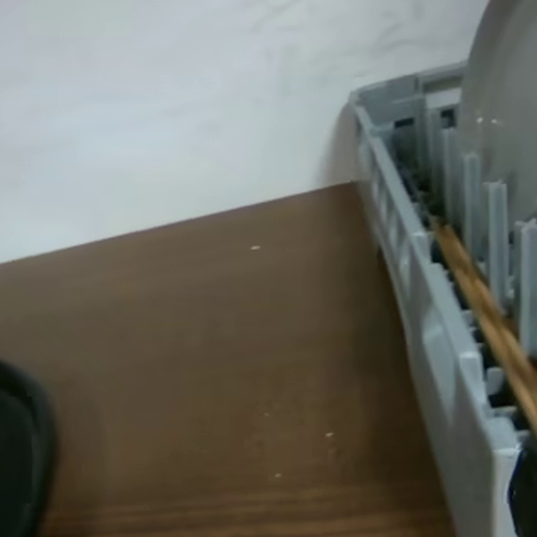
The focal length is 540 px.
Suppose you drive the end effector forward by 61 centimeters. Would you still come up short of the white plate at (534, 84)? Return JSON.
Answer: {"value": false}
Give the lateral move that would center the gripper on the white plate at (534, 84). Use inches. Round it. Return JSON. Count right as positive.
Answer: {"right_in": 8}
